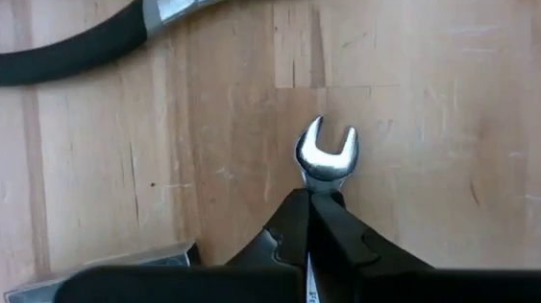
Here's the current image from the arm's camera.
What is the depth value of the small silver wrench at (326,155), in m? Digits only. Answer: 0.110
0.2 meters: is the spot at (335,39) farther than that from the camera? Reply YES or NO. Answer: NO
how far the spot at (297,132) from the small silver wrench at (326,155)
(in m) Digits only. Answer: 0.013
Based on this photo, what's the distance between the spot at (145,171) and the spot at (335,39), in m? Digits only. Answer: 0.084
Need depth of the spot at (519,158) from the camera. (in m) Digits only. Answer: 0.108
